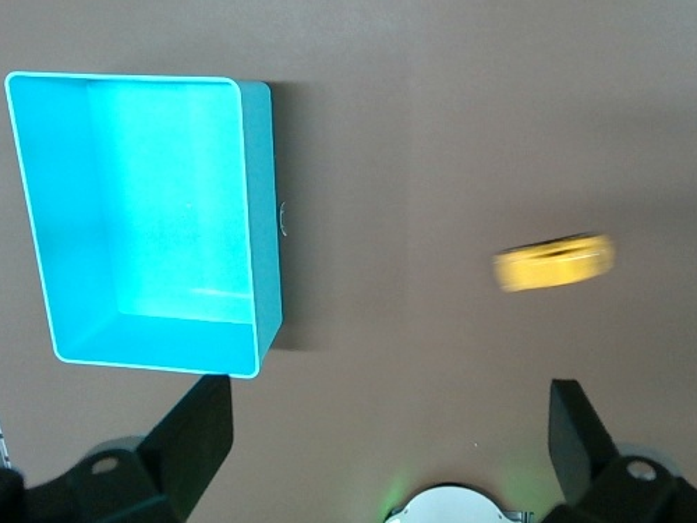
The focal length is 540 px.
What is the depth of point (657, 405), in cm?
66.0
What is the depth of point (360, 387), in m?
0.694
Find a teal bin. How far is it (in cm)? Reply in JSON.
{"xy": [149, 170], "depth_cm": 64.2}
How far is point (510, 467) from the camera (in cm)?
70.4
